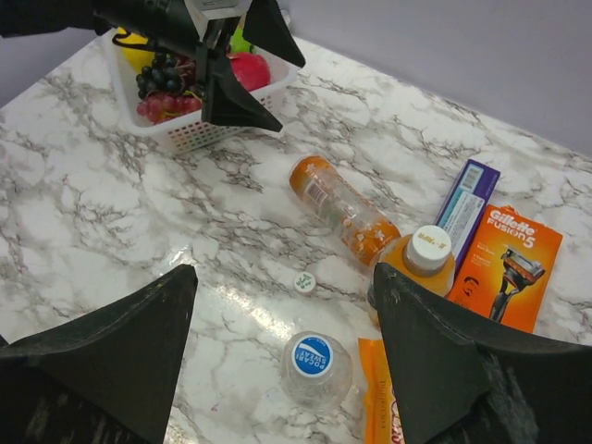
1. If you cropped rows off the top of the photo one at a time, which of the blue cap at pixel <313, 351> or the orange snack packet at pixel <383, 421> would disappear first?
the blue cap
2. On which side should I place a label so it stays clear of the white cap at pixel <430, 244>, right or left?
left
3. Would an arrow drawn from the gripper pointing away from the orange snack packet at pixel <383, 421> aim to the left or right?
left
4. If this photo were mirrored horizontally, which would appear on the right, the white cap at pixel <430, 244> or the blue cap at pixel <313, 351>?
the blue cap
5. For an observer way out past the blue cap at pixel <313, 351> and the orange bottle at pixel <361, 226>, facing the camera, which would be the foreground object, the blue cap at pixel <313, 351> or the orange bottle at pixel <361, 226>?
the orange bottle
